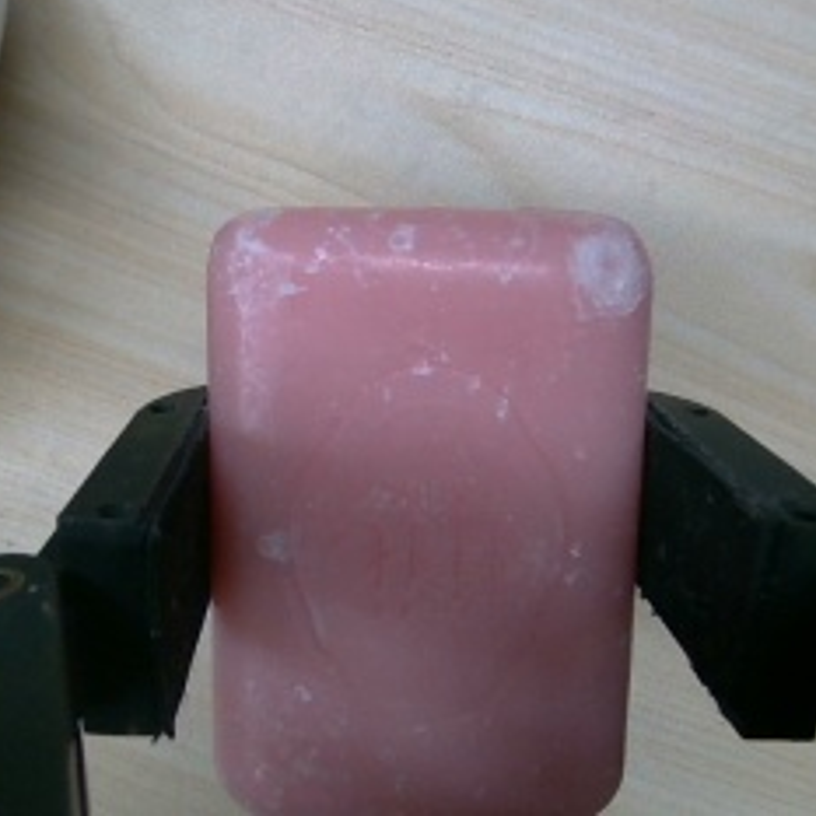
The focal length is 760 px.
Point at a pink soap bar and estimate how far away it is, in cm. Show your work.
Location: (429, 334)
Endpoints: (215, 513), (635, 513)
Size in pixels = 635 - 215 = 420 px
True size ~ 4.6 cm
Depth = focal length * true size / size in pixels = 760 * 4.6 / 420 = 8.3 cm
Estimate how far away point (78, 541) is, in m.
0.069
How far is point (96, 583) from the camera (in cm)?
6.9
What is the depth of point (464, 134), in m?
0.158
